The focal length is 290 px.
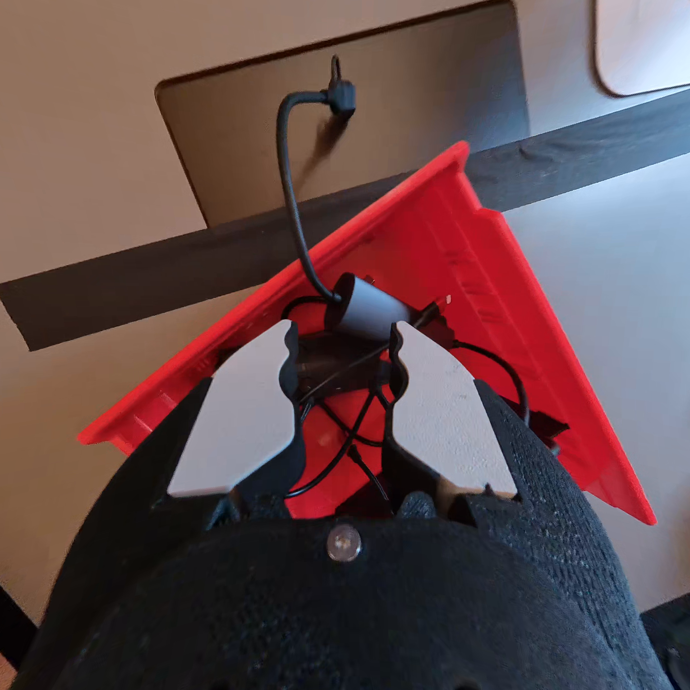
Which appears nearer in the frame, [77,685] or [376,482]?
[77,685]

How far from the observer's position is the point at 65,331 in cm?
20.8

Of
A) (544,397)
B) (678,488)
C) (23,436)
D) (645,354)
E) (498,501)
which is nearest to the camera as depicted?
(498,501)

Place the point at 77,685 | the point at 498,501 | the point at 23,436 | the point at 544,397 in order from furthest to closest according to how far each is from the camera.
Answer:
1. the point at 23,436
2. the point at 544,397
3. the point at 498,501
4. the point at 77,685

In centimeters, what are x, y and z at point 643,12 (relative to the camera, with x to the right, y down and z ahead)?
(22.0, -24.5, 21.3)

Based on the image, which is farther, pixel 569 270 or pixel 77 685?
pixel 569 270

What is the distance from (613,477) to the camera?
7.79 inches

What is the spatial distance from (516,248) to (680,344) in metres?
0.309

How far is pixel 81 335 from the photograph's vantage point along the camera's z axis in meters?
0.210

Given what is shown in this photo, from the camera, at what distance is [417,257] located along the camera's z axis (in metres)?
0.215

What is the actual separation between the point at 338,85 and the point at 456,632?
22.7 cm

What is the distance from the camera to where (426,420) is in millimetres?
78

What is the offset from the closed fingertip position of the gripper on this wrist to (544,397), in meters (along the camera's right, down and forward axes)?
(0.137, 0.045, 0.054)

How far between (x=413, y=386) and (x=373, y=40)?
0.799 ft

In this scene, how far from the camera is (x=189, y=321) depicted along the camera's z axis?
21.9 centimetres

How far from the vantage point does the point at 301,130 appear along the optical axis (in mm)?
202

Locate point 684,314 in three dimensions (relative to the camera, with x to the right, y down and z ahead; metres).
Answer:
(0.337, -0.031, 0.288)

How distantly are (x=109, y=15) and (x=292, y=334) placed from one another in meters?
0.231

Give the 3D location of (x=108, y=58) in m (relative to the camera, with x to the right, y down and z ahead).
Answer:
(-0.145, -0.176, 0.177)

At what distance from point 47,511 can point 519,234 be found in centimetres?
45.1

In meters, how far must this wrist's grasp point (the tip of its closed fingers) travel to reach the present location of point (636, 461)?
0.400

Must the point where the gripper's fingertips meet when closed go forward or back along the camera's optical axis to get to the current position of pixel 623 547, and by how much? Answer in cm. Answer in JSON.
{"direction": "forward", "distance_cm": 21.3}

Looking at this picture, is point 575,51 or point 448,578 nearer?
point 448,578

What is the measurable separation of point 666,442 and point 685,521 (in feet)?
0.440

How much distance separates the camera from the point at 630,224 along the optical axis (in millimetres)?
257

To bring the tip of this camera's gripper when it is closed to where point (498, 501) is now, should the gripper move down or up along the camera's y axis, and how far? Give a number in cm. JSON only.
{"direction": "down", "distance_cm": 4.2}

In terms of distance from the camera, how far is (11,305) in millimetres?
199
